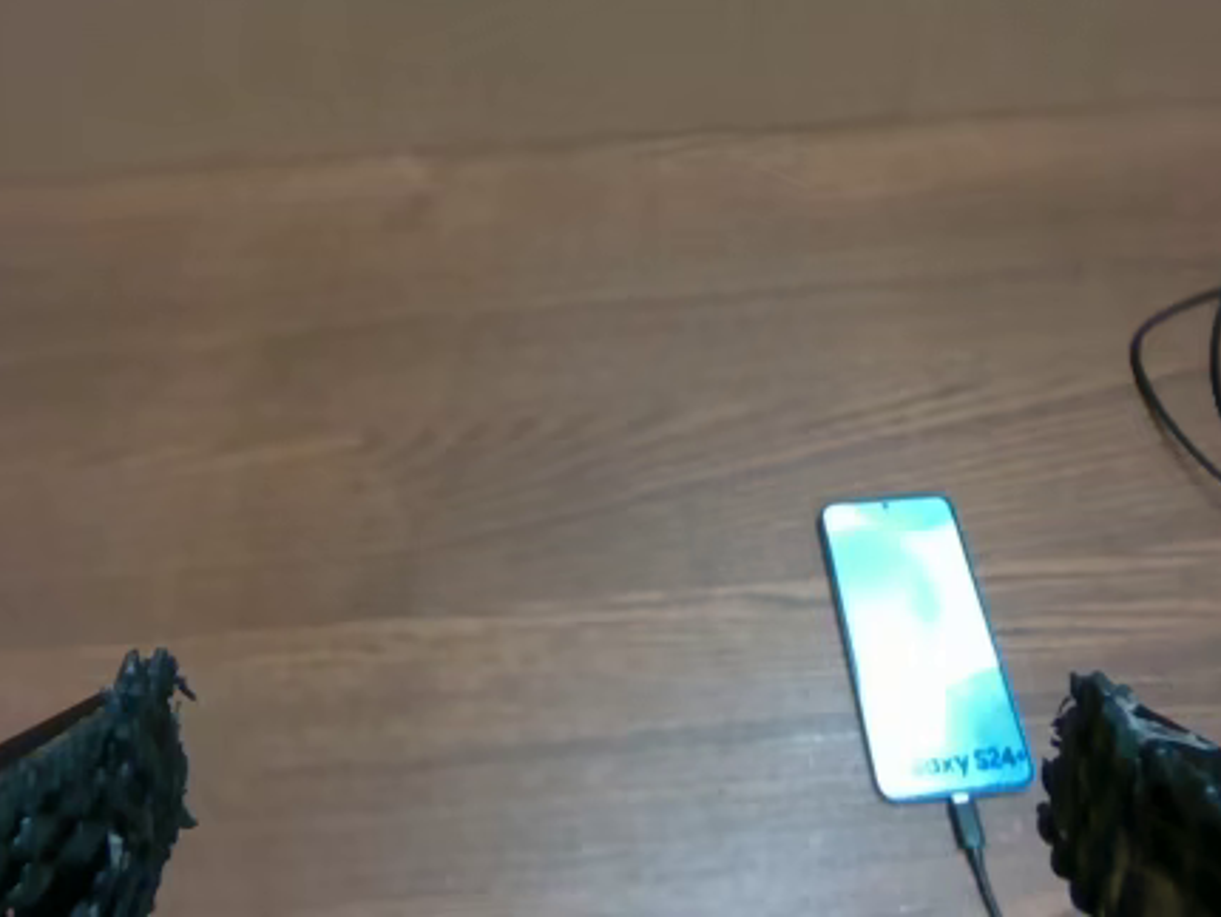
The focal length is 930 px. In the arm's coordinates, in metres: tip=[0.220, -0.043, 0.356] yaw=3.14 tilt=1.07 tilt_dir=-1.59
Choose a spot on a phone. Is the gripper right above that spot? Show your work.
Phone: pixel (932, 691)
Going straight down, the gripper lands: below the picture
Gap right in the picture: about 0.162 m
Gap up in the picture: about 0.123 m
Picture right, in the arm's axes = (cos(yaw), sin(yaw)) = (cos(3.14), sin(3.14)) = (-1.000, 0.002)
Picture up, in the arm's axes = (-sin(yaw), cos(yaw)) = (-0.002, -1.000)
Move = gap right * picture right + gap up * picture up = 0.162 * (-1.000, 0.002) + 0.123 * (-0.002, -1.000) = (-0.162, -0.123) m
Goal = tip + move = (0.220, -0.043) + (-0.162, -0.123) = (0.058, -0.166) m
Distance to move = sqrt((-0.162)^2 + (-0.123)^2) = 0.203 m
Lined up (within 0.02 m)? 0.203 >= 0.02, so no
